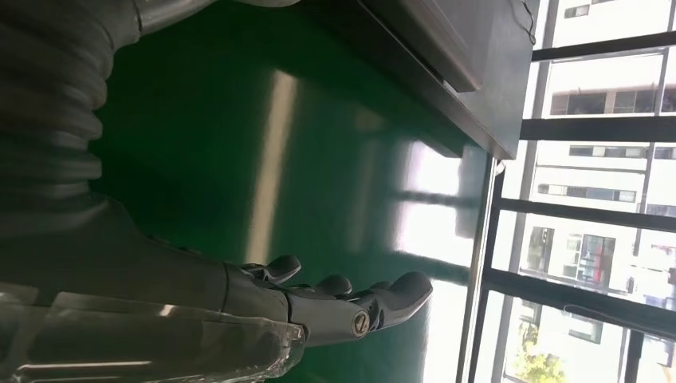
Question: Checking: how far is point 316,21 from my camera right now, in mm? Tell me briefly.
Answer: 292 millimetres, roughly.

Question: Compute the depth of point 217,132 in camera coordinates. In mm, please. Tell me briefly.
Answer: 237 millimetres or so.

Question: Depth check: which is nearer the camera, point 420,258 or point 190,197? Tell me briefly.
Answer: It's point 190,197.

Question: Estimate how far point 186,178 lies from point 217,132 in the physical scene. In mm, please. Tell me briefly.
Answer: Just about 38 millimetres.

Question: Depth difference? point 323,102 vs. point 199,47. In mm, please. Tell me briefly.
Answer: 93 millimetres, approximately.

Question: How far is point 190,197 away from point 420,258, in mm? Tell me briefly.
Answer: roughly 373 millimetres

